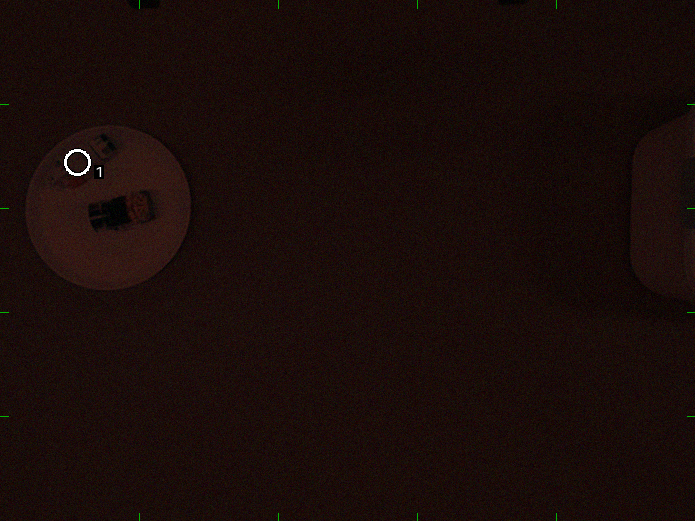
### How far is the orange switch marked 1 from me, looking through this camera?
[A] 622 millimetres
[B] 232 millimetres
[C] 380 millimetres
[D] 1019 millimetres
[A]

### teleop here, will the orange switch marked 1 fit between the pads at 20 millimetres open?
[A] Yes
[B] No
[B]

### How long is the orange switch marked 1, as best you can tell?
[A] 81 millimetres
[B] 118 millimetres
[A]

